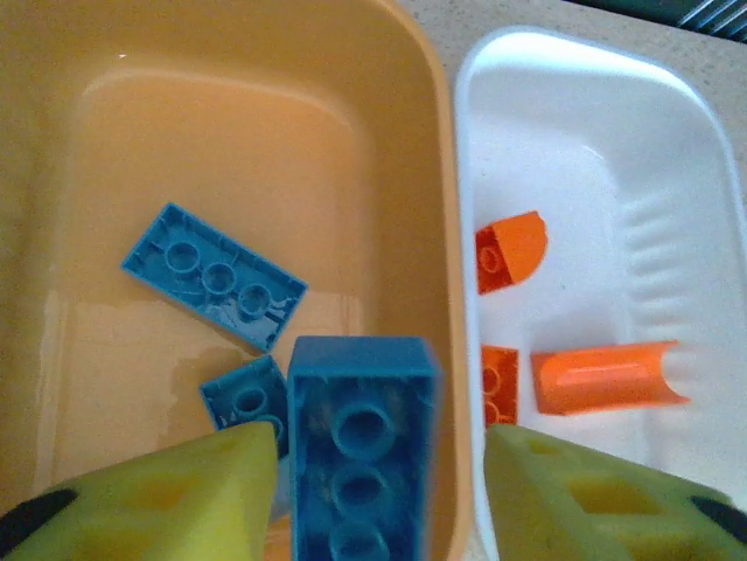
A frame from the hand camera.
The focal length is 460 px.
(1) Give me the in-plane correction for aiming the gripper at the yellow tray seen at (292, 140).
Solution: Left: 44 millimeters, then up: 33 millimeters.
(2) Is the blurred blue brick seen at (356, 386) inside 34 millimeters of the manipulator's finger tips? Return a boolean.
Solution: True
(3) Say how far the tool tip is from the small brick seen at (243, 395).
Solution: 99 millimeters.
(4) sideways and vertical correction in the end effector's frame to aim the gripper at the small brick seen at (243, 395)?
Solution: Left: 53 millimeters, then down: 47 millimeters.
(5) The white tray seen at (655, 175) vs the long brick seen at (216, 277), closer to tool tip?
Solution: The long brick.
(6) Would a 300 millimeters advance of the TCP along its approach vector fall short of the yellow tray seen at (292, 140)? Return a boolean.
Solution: False
